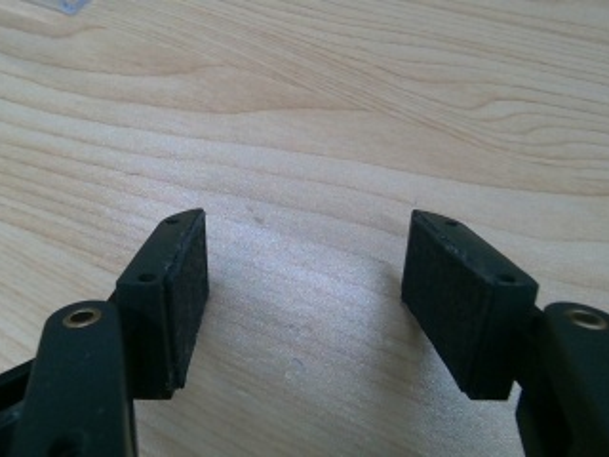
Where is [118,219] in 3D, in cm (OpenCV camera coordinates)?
(-5.4, -0.2, 11.4)

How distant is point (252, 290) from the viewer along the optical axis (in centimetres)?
10.7

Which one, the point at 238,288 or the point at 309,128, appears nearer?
the point at 238,288

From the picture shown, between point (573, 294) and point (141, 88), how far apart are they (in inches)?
5.77

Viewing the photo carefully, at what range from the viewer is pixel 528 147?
0.138m

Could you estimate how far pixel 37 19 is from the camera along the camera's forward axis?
154mm

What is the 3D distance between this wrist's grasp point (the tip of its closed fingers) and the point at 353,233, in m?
0.016

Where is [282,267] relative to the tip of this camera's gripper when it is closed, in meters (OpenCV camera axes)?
(-0.005, 0.007, 0.000)

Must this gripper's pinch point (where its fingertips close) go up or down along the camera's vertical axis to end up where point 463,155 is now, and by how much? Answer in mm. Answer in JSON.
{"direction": "up", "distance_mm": 27}

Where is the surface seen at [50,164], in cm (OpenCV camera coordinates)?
(-7.9, -2.0, 12.1)

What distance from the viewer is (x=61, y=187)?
11.8 cm

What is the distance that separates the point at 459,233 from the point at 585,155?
8.3 cm

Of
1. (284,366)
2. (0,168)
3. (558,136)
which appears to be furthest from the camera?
(558,136)

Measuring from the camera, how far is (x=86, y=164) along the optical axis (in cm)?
12.2

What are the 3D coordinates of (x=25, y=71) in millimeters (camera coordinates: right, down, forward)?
(-101, -57, 140)

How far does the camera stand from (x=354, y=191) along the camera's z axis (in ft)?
0.410

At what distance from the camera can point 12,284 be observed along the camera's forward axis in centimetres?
10.2

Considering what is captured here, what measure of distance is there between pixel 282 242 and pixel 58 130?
0.276 ft

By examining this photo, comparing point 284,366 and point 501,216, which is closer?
point 284,366

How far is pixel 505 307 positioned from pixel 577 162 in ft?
0.301

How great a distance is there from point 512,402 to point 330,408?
0.041 meters

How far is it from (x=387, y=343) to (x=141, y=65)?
0.413 ft

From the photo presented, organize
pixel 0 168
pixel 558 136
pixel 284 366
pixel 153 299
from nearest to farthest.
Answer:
1. pixel 153 299
2. pixel 284 366
3. pixel 0 168
4. pixel 558 136

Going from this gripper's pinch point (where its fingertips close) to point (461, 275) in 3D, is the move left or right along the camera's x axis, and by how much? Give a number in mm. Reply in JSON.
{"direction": "right", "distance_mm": 29}

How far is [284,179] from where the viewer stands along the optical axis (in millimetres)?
125

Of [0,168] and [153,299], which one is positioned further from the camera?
[0,168]

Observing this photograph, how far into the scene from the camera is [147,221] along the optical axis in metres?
0.114
